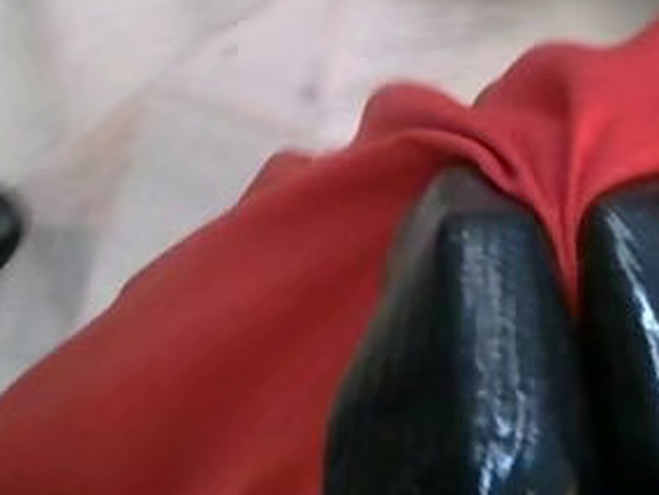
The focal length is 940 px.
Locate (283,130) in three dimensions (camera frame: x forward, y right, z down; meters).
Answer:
(0.728, -0.035, -0.092)

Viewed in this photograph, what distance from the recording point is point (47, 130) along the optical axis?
29.46 inches

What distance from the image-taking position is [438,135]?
84 millimetres

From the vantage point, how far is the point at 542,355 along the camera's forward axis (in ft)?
0.201

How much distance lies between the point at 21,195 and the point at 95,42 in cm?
13.7

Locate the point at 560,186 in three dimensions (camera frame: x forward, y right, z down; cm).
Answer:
(7.6, 1.9, -0.5)

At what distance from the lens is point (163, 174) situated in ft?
2.381

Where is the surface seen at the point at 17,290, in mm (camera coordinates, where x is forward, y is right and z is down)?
(715, -229, 29)

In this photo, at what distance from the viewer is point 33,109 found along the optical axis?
0.755m

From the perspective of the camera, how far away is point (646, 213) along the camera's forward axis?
71mm

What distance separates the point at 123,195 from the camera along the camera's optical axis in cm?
72.5

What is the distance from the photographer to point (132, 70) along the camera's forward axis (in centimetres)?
75.4

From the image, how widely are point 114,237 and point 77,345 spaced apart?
0.534 m

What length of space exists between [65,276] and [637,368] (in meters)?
0.686

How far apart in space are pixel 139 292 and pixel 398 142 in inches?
3.24

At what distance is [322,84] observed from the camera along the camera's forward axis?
736mm

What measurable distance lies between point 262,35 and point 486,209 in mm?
705
